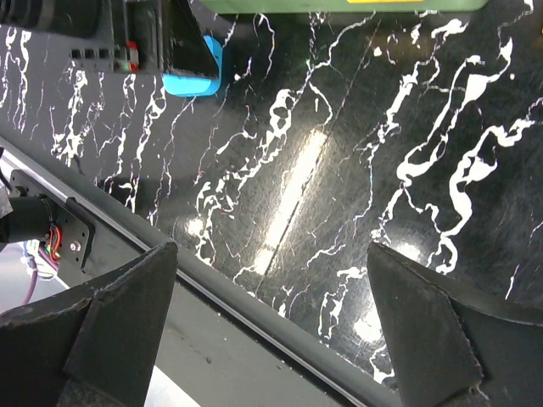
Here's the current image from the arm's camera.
Where along the depth axis is the spot at (456, 335), counting from the camera?
A. 0.19m
B. 0.08m
C. 0.12m
B. 0.08m
The spot at (489, 309) is how far from the spot at (456, 335)?
0.01m
Say which is nearer to the lens: the spot at (82, 140) or the spot at (320, 125).
A. the spot at (82, 140)
B. the spot at (320, 125)
B. the spot at (320, 125)
The spot at (489, 309) — depth?
A. 0.07m
B. 0.16m
C. 0.35m
A. 0.07m
How far away from the viewer does the spot at (525, 315) sit?
A. 0.22m
B. 0.07m
C. 0.12m
B. 0.07m
depth from camera for the spot at (441, 164)
A. 0.26m
B. 0.16m
A. 0.26m
What's the camera's distance to the spot at (449, 74)?
A. 0.15m
B. 0.25m
C. 0.73m
D. 0.43m
B. 0.25m
